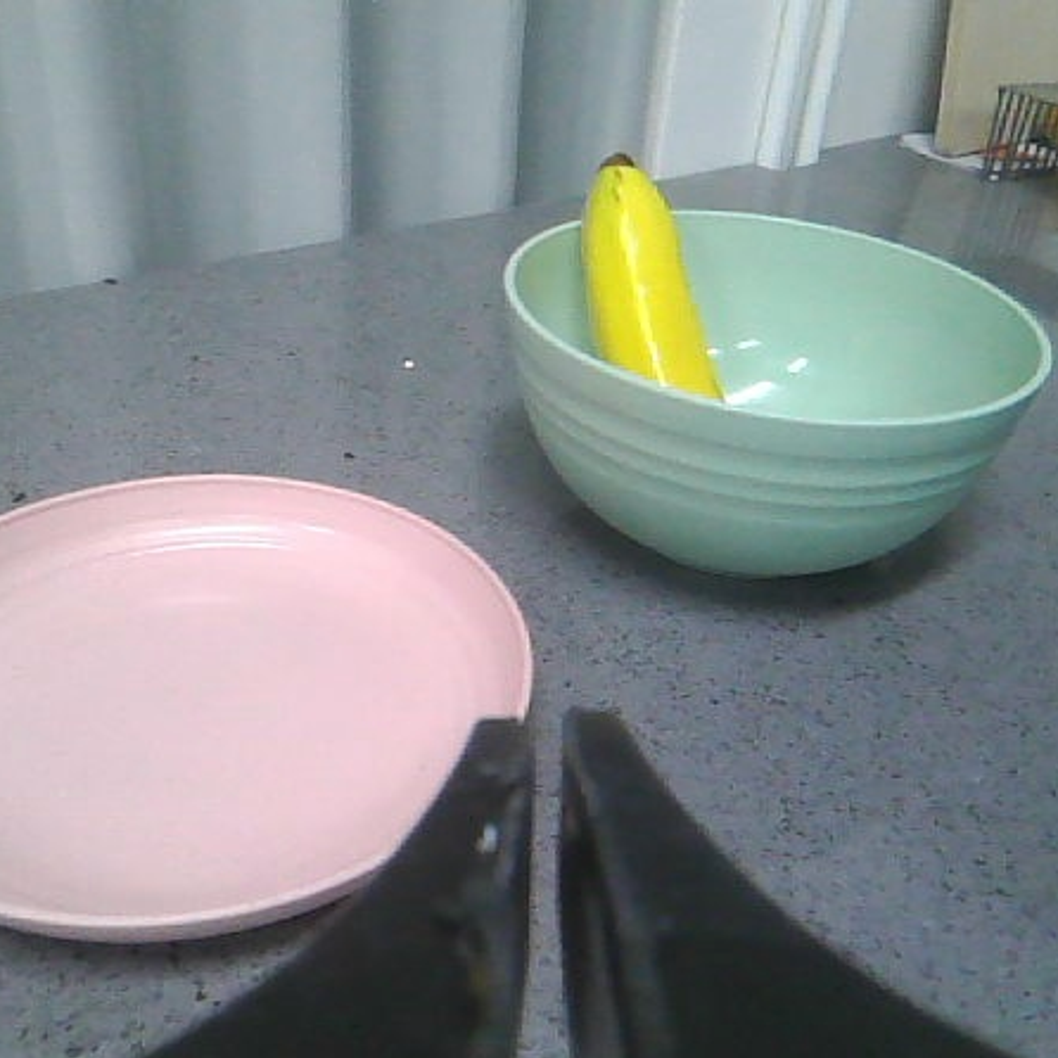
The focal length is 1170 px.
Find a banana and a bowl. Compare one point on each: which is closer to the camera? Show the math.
Banana: pixel (646, 321), depth ≈ 44.4 cm
Bowl: pixel (883, 368), depth ≈ 49.3 cm
Depths: 44.4 < 49.3
Closer: banana
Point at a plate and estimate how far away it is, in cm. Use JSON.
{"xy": [155, 710], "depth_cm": 35.1}
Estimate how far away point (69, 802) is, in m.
0.317
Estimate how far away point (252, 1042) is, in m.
0.059
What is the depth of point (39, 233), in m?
0.618
